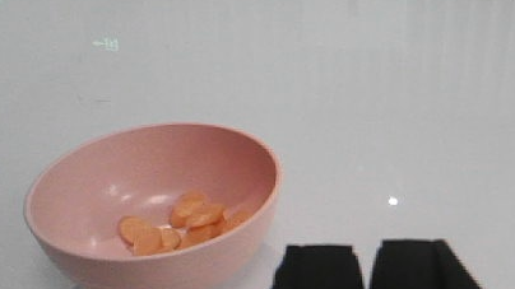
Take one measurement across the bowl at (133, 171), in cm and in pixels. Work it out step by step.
Physical span: about 12.6 cm
Edges: (24, 213), (273, 213)
Span in pixels = 273 - 24 = 249 px
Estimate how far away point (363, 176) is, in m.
0.464
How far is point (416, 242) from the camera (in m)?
0.110
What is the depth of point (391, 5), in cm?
82.4
